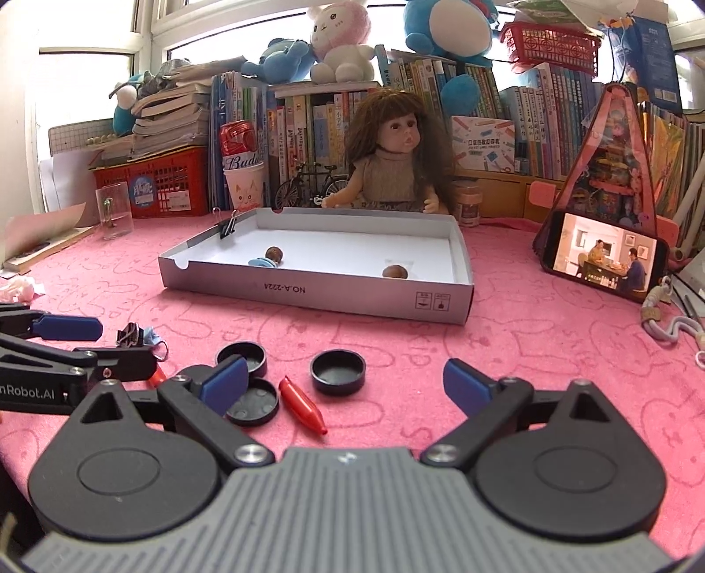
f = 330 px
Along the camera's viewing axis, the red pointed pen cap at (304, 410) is 163 mm out.
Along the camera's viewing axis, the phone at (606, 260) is 296 mm out.
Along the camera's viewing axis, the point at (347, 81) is 538 mm out.
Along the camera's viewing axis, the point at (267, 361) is 213 mm out.
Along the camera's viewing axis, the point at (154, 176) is 632 mm out.
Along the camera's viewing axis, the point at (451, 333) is 242 mm out.
